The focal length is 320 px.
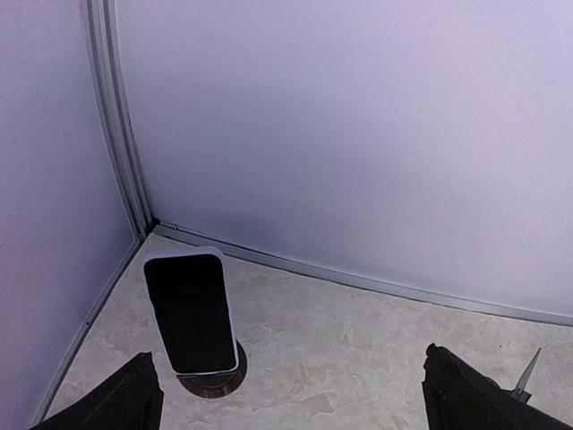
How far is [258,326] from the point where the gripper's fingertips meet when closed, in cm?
34.2

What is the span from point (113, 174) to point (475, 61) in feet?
1.655

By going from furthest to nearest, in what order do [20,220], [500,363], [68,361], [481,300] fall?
[481,300] → [500,363] → [68,361] → [20,220]

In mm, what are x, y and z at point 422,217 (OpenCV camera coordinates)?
(182, 2, 403)

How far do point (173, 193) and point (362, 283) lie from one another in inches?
13.33

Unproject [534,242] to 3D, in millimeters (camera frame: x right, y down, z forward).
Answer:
(374, 40, 375)

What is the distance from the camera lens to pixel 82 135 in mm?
349

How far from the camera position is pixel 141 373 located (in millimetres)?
82

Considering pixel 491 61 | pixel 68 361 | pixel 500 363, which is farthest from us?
pixel 500 363

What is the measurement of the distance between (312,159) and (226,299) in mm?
202

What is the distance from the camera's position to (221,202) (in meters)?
0.477

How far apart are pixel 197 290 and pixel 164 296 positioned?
0.031 m

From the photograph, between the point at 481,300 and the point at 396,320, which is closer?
the point at 396,320

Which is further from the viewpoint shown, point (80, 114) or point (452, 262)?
point (452, 262)

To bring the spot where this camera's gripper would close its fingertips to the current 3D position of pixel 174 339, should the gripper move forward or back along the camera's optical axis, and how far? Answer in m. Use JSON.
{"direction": "forward", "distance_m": 0.186}

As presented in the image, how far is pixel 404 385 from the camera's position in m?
0.369

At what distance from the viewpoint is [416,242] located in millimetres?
436

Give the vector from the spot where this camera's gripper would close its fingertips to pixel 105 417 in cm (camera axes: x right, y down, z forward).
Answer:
(-4.7, 0.0, -3.5)

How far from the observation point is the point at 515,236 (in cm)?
38.0

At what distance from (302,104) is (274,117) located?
0.127 ft

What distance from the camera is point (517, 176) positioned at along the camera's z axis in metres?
0.321

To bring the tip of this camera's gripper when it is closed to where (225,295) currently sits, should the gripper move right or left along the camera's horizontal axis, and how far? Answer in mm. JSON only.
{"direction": "left", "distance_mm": 57}

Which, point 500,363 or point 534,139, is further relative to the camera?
point 500,363

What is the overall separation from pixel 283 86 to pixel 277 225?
217 mm

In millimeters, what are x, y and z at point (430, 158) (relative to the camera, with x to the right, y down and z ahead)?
(168, -68, 343)

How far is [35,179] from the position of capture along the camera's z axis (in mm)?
283

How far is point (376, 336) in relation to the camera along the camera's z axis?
0.423 m
